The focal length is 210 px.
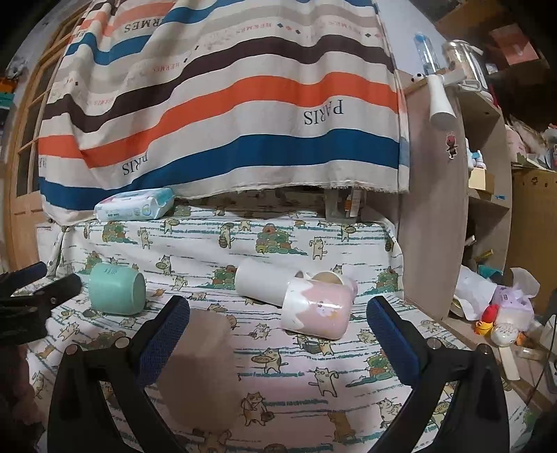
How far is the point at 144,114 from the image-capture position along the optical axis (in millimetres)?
427

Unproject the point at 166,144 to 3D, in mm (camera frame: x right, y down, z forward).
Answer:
(-277, -225, 442)

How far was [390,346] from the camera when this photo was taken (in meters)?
0.076

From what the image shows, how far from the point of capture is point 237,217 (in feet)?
1.594

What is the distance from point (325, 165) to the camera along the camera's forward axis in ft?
1.380

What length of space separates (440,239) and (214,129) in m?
0.519

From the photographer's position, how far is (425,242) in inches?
14.37

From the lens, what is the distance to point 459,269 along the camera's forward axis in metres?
0.275

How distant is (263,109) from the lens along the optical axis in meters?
0.375

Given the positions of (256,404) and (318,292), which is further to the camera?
(318,292)

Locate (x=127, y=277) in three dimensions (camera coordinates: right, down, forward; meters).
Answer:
(-0.244, 0.069, 0.278)

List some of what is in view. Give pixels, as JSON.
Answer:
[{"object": "brown cup", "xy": [198, 365]}]

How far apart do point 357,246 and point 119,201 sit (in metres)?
0.576

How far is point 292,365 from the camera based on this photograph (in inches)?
8.98

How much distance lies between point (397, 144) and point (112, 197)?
2.344 ft

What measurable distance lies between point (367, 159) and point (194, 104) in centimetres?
40.7

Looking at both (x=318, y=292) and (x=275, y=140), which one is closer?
(x=318, y=292)

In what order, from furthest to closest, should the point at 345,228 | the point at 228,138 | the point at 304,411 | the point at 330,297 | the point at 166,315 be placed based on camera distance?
the point at 345,228 → the point at 228,138 → the point at 330,297 → the point at 304,411 → the point at 166,315
